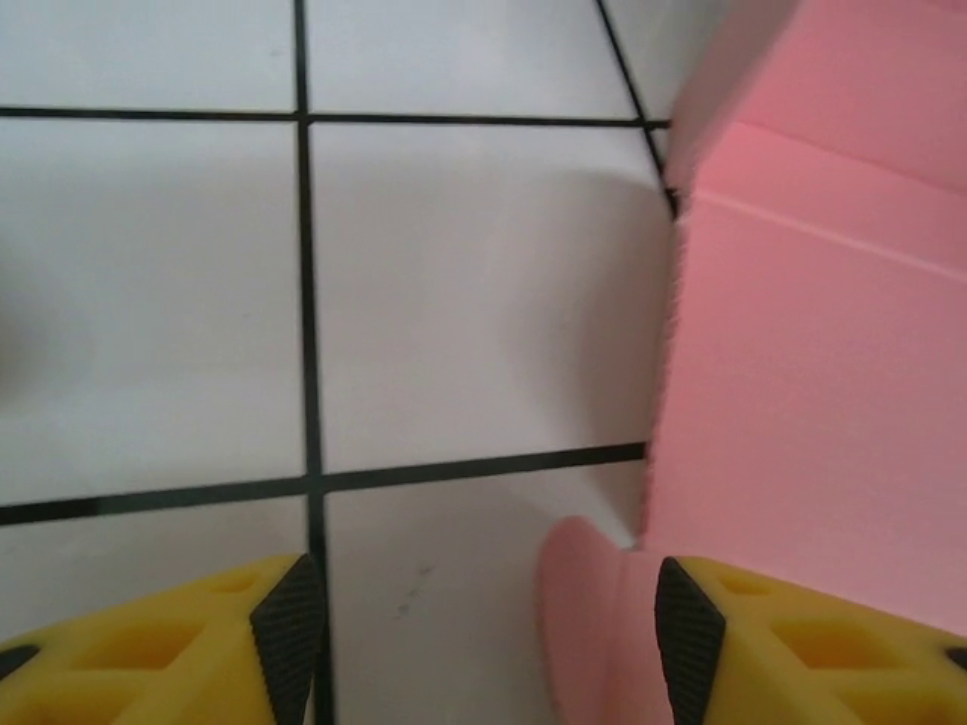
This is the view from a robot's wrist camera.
To line up with the pink paper box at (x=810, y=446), the gripper must shift right.
Looking down the gripper's axis, the fingertips are behind the pink paper box by 49 millimeters.
